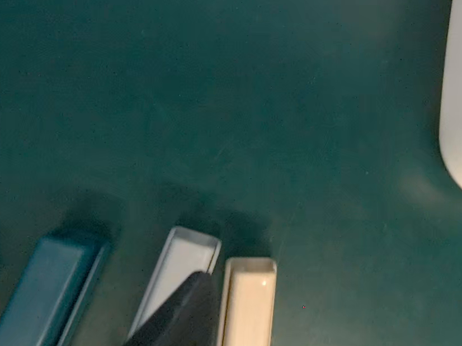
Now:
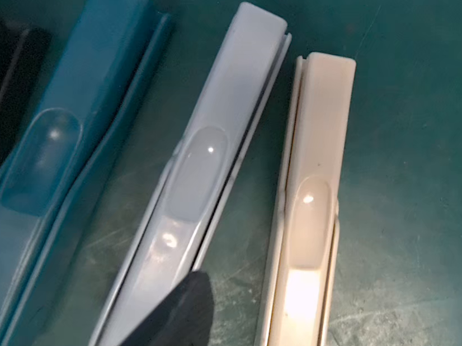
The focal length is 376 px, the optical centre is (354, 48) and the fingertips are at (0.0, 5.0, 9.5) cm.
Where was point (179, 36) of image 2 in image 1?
[117, 254]
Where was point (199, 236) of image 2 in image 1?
out of view
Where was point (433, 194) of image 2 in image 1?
out of view
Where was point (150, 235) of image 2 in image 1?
out of view
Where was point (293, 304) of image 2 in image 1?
out of view
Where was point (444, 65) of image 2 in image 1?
[361, 238]
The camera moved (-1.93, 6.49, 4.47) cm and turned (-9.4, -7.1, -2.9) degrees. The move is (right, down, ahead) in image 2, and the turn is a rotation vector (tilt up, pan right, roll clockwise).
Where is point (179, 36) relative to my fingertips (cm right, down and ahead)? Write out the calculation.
In image 1: (117, 254)
Lens distortion: small, but non-square pixels can throw off triangulation
Depth ≈ 17.4 cm
Right of the camera = (x - centre x) × depth / focal length = (179 - 354) × 17.4 / 376 = -8.1 cm
Down from the camera = (y - centre y) × depth / focal length = (36 - 48) × 17.4 / 376 = -0.6 cm
From the fingertips = (right, down, depth) - fingertips = (-8.1, -0.6, 17.4) - (0.0, 5.0, 9.5) = (-8.1, -5.6, 7.9) cm
If I closed now, would that point be between the fingertips? no
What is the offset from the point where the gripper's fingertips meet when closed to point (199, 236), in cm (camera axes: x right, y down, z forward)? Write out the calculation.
In image 1: out of view, so can't triangulate
Depth ≈ 14.4 cm
Right of the camera ≈ -5.9 cm
Down from the camera ≈ 6.8 cm
From the fingertips = (right, down, depth) - fingertips = (-5.9, 6.8, 14.4) - (0.0, 5.0, 9.5) = (-5.9, 1.8, 4.9) cm
If I closed now, would that point be between the fingertips? no
